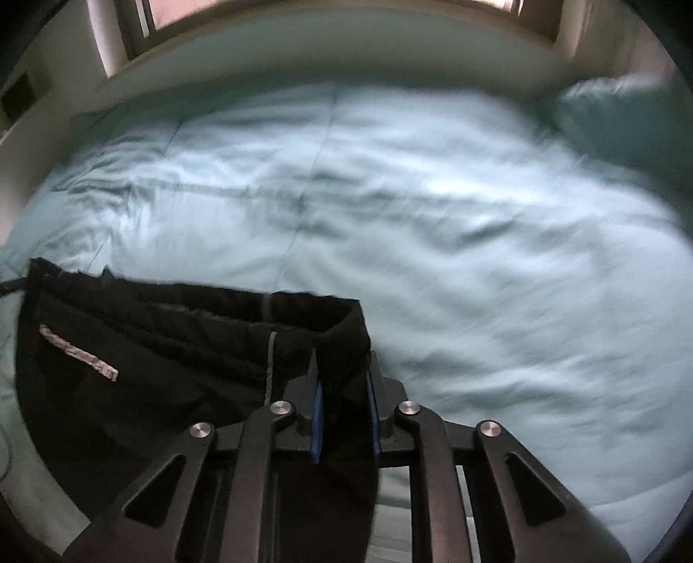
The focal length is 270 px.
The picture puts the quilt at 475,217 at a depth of 10.3 inches.
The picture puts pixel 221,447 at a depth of 2.4 inches.
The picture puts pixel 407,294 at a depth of 9.6 inches.
